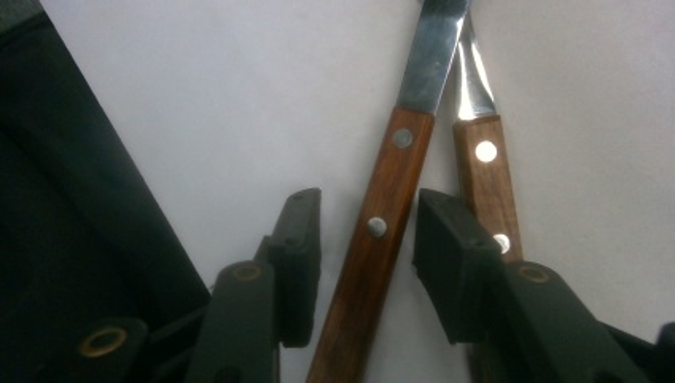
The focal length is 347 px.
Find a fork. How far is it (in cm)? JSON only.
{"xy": [484, 171], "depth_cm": 10.0}
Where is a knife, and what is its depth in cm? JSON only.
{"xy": [403, 160], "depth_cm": 10.1}
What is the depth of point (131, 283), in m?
0.134
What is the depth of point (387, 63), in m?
0.117
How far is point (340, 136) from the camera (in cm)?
11.6
